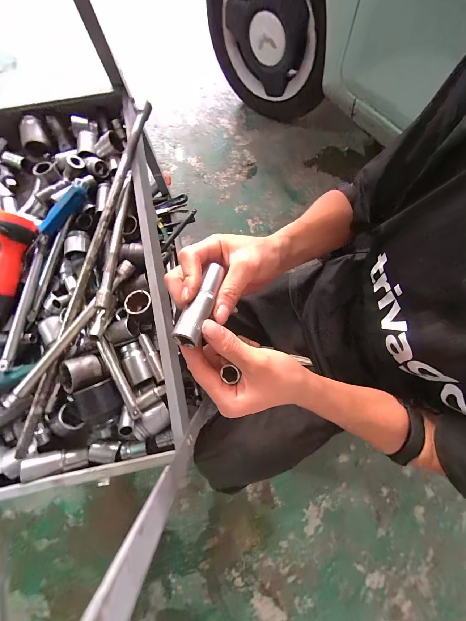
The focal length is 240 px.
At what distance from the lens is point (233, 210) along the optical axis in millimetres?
977

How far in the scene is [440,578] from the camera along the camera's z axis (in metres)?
0.715

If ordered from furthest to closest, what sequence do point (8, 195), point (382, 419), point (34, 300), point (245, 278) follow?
1. point (8, 195)
2. point (34, 300)
3. point (382, 419)
4. point (245, 278)

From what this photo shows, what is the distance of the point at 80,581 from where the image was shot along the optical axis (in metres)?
0.681

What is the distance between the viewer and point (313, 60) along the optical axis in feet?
2.433

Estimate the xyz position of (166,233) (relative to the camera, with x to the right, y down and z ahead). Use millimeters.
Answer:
(-205, -239, 748)

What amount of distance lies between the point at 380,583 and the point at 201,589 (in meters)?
0.520

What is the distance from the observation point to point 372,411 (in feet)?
0.859

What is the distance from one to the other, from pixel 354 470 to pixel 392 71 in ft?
3.923

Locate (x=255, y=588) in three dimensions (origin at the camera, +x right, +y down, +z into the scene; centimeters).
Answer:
(6.6, 80.8, 69.9)

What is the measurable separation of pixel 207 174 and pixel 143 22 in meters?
0.428

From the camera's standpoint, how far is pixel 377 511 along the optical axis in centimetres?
74.4

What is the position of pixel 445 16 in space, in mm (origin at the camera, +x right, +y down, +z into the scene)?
(527, -729, 596)

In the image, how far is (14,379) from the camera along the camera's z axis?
36.1 cm

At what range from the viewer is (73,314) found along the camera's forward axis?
1.190ft

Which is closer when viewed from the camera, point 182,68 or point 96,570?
point 96,570

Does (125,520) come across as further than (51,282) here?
Yes

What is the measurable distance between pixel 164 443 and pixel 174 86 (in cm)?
122.6

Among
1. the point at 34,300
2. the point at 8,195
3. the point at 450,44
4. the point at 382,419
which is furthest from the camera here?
the point at 450,44

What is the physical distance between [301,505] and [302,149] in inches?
51.14

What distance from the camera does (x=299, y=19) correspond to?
2.258 ft

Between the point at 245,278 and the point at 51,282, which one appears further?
the point at 51,282

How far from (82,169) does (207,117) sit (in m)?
0.835
